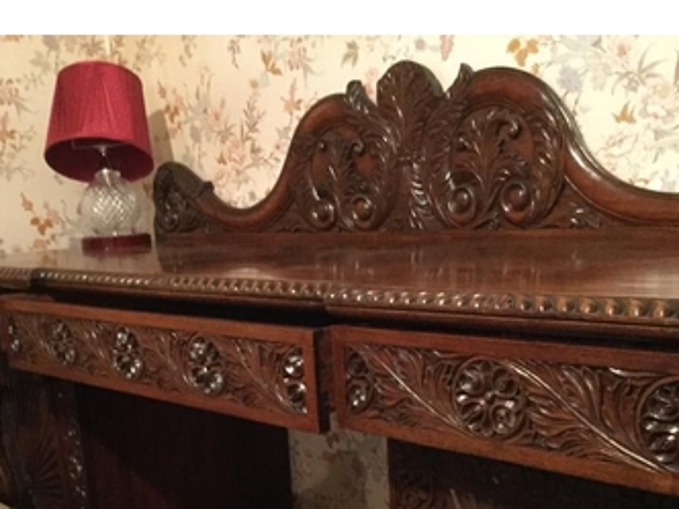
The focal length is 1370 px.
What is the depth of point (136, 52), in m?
3.12
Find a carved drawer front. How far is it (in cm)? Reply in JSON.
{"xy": [536, 405], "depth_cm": 155.7}
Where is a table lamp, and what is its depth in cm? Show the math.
Location: (103, 150)
Edge pixels: (88, 62), (117, 250)
Size in pixels = sqrt((117 - 88)**2 + (250 - 62)**2) = 190 px
Physical size ~ 39.7 cm
Depth = focal length * physical size / size in pixels = 1370 * 39.7 / 190 = 286.3 cm
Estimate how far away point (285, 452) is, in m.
2.95
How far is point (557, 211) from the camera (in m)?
2.15
